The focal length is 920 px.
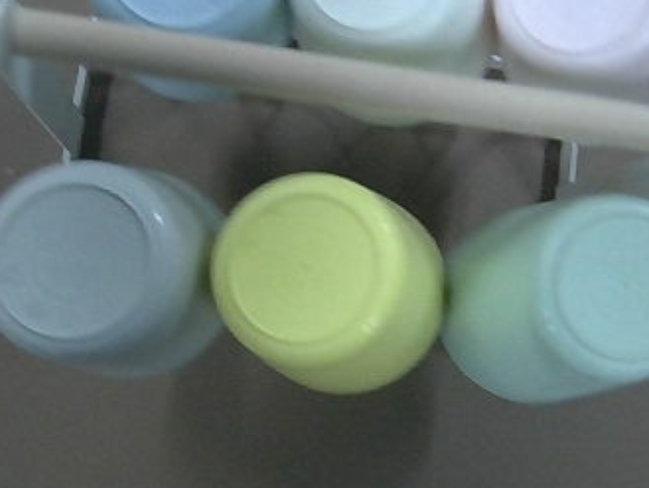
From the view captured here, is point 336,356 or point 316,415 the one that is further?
point 316,415

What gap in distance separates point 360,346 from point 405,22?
0.339ft

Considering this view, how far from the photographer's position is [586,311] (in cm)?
26.8

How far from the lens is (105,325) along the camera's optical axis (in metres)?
0.267

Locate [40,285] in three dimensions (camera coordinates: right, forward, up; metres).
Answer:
(-0.082, 0.266, -0.012)

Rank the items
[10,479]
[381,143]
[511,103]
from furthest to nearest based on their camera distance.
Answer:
[381,143] > [10,479] > [511,103]

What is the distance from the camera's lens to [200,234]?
0.292 m

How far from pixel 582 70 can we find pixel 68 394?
25.3 cm

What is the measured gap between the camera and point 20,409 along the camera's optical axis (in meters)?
0.397

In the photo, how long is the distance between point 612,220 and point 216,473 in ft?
0.713

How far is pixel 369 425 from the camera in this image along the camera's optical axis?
41.7 cm

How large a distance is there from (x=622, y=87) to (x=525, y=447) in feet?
0.640

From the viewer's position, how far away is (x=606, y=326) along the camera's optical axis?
0.883 ft

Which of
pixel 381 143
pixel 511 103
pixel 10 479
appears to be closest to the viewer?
pixel 511 103

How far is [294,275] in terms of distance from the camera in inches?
10.91

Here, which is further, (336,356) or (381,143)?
(381,143)

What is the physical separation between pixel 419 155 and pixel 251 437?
15.0 cm

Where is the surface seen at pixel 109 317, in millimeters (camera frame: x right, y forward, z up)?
(-62, 267, -21)

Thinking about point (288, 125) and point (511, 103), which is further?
point (288, 125)

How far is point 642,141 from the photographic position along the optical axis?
26.4 centimetres

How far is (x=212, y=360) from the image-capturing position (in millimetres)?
410

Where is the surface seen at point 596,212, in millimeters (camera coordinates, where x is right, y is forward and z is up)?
(81, 272, 9)

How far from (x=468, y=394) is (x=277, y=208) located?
0.604 feet
